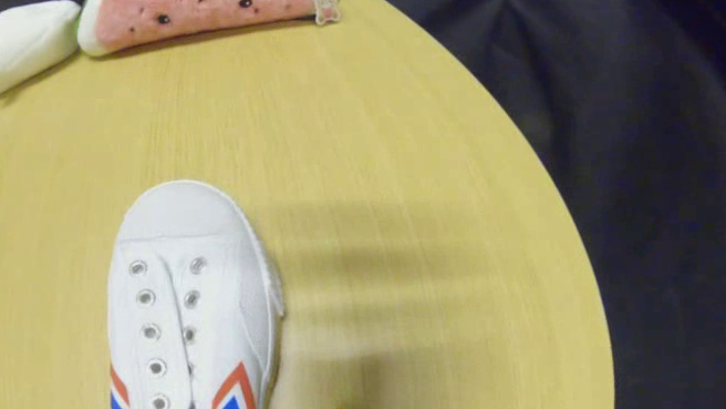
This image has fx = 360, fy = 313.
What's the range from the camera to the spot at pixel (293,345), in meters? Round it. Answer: Looks like 0.16 m.
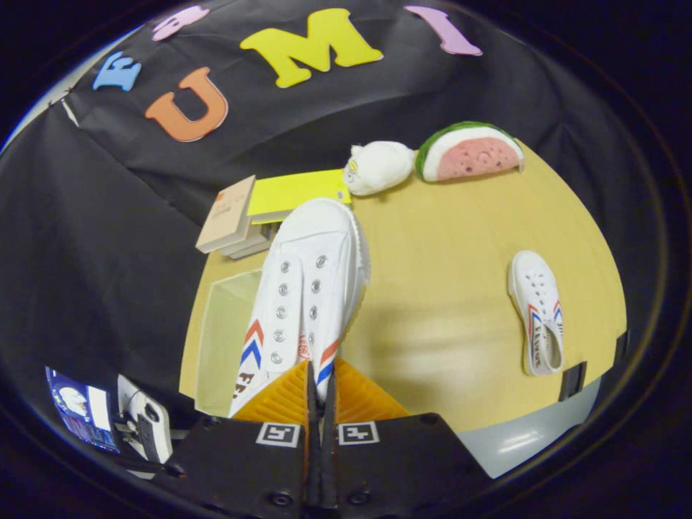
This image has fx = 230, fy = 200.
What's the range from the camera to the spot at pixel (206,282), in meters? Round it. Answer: Looks like 0.62 m.
